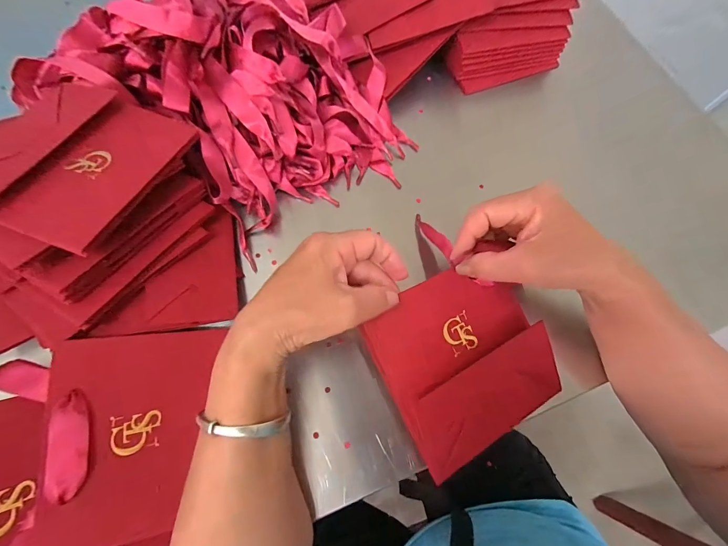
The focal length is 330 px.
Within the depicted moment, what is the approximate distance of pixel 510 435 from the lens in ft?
1.52

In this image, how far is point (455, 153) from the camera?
54.4 cm

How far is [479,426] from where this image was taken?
25.7 cm

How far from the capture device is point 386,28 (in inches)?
14.96

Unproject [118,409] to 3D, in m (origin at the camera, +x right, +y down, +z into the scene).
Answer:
(-0.176, 0.098, 0.236)

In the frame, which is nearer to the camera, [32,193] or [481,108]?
[32,193]

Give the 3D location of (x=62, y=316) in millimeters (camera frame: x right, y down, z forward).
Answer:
(-220, 32, 240)

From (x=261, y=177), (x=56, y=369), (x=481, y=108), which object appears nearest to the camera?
(x=56, y=369)

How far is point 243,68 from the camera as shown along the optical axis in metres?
0.31

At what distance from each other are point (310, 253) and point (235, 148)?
16.1cm

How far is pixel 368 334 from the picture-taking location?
0.25 metres

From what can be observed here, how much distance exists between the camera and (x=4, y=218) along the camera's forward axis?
0.752ft

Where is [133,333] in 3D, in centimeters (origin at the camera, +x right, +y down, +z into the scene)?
(-17.8, 4.7, 25.5)

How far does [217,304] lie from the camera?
11.70 inches

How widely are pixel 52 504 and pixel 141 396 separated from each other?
0.07 meters

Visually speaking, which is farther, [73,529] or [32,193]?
[32,193]

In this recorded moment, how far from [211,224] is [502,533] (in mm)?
435

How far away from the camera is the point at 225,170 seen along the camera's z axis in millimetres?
314

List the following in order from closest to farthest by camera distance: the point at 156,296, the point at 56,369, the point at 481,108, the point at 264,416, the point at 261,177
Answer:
the point at 264,416 < the point at 56,369 < the point at 156,296 < the point at 261,177 < the point at 481,108

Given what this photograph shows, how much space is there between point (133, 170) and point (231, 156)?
79 millimetres

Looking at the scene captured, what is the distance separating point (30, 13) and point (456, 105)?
3.883 ft

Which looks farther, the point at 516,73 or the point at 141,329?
the point at 516,73

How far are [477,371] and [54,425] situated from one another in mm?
298
